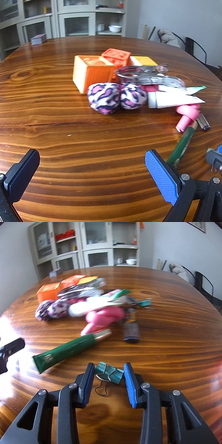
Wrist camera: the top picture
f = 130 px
sensor-to-white tube at 172,99 distance ... 19.1cm.
depth reading for the spot at 172,171 ... 7.5cm.
lens-to-orange open box at 91,72 distance ... 19.8cm.
the spot at 161,27 to the spot at 186,128 depth separation ... 152.3cm.
the spot at 147,204 depth estimate ... 10.5cm.
the spot at 59,127 observed depth ... 16.2cm.
depth to the spot at 158,148 ... 15.6cm.
the spot at 67,153 depth estimate ... 13.7cm.
